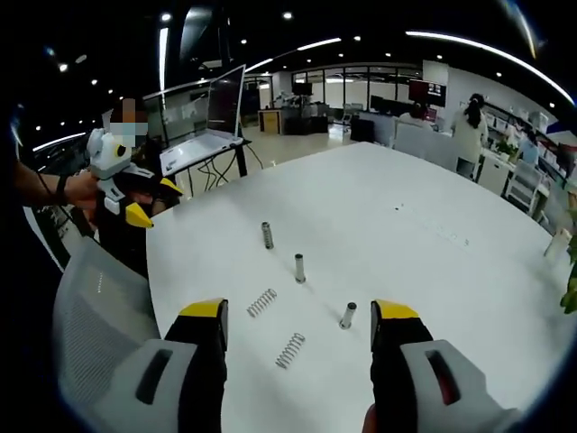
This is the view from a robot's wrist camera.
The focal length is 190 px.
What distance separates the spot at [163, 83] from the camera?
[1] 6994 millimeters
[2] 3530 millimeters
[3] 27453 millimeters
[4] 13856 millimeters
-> 2
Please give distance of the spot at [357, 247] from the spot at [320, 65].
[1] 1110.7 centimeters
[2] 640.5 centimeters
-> 2
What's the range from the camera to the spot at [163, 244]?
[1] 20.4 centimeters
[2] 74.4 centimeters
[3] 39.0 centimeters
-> 3
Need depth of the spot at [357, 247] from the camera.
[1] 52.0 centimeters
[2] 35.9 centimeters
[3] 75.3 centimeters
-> 2
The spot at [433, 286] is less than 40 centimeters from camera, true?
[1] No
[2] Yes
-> 2
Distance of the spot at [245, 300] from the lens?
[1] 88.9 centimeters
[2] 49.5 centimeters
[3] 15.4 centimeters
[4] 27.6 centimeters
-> 4
